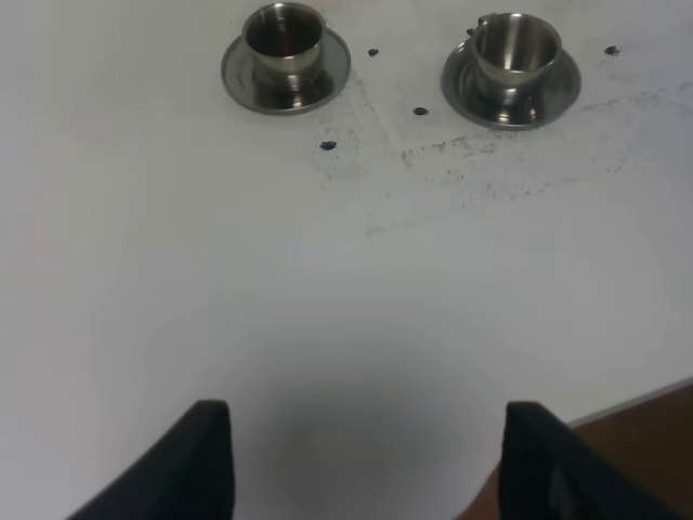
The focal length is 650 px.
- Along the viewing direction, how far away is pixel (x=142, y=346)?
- Approx. 38.4 centimeters.
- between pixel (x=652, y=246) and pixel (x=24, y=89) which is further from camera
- Pixel (x=24, y=89).
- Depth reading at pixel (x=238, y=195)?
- Approx. 44.1 centimeters.
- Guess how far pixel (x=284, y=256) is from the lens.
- Approx. 41.4 centimeters.
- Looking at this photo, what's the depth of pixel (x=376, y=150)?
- Approx. 45.7 centimeters.
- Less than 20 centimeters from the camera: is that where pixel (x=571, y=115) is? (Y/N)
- N.
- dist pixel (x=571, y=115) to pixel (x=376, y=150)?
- Approx. 14.1 centimeters.
